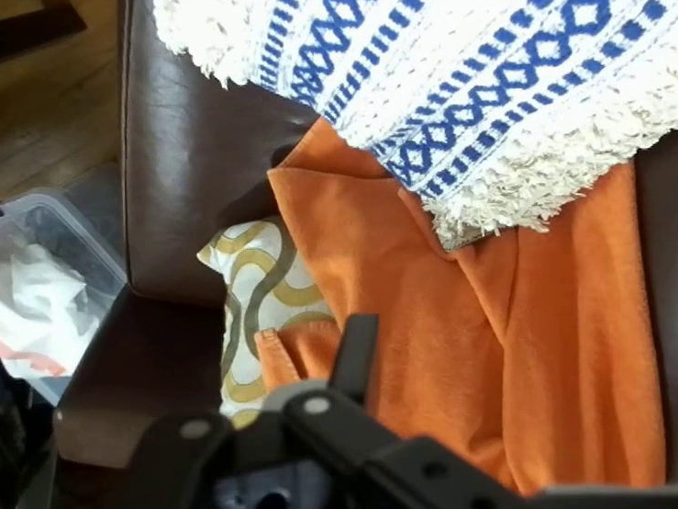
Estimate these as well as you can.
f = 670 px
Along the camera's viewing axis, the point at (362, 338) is 14.2cm out.
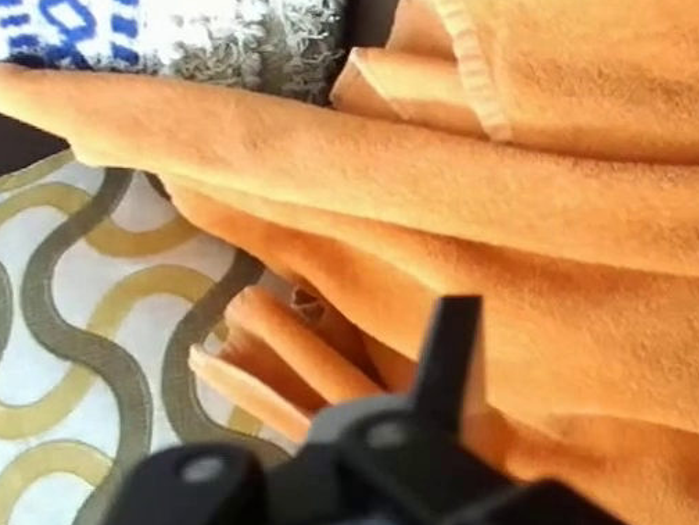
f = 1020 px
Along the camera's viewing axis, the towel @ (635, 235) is 41.1cm out.
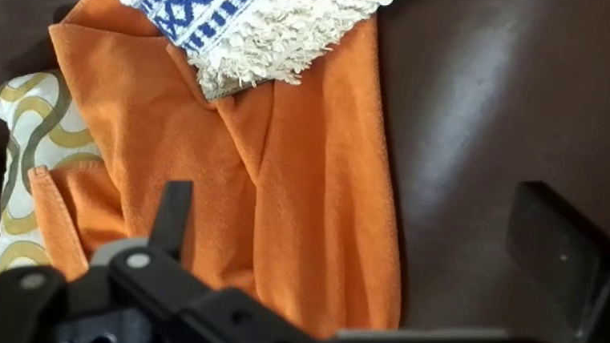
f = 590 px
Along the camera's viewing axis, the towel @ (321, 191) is 68.4cm out.
